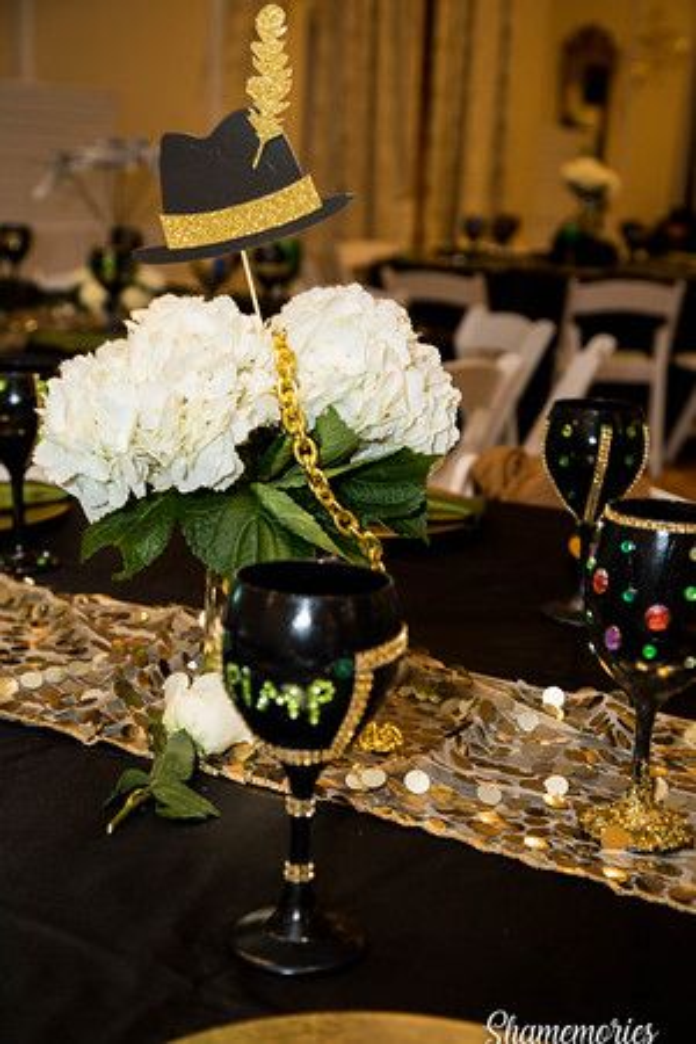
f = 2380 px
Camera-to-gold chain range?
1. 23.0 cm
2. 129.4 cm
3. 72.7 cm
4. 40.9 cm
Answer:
2.
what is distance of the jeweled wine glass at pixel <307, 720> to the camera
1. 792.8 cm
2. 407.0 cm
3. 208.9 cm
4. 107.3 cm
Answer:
4.
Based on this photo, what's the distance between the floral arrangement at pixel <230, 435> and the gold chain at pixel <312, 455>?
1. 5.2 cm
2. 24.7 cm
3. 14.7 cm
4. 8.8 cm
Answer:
1.
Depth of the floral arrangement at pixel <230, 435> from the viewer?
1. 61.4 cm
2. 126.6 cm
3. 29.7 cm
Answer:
2.
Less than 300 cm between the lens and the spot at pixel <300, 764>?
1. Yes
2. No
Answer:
1.
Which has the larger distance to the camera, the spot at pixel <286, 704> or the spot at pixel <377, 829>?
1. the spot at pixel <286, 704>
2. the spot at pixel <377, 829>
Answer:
2.
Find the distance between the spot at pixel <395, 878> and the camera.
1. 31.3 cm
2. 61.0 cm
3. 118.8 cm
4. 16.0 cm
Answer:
3.
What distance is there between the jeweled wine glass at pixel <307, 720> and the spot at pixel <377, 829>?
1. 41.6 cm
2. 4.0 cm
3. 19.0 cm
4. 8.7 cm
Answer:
3.
